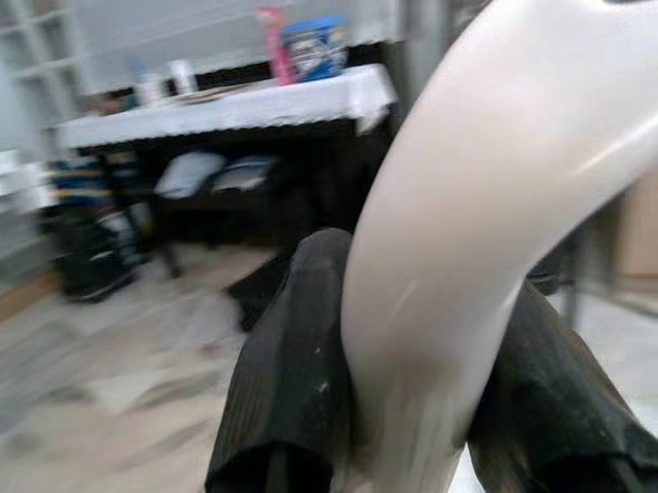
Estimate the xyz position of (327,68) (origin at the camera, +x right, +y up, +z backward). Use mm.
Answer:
(3, 502, -1222)

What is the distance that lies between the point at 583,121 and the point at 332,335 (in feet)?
0.159

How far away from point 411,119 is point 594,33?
0.029 m

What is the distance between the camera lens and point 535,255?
68 millimetres

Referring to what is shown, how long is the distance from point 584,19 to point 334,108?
3.860ft

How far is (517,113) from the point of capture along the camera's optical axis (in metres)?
0.061

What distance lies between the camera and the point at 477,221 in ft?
0.211

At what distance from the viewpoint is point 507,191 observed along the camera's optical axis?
6.2cm

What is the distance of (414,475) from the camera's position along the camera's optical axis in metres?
0.070

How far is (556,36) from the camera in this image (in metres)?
0.061

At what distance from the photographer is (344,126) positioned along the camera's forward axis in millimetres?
1179

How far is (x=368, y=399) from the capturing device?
0.203 ft

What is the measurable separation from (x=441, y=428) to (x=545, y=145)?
4.7cm

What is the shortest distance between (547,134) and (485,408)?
0.139 ft

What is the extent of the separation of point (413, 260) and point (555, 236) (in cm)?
2.4

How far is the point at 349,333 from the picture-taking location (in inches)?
2.42

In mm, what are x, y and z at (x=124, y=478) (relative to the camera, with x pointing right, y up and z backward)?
(-462, -558, -929)

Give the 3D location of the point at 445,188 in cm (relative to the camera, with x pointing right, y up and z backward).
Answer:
(1.9, 0.8, -6.5)
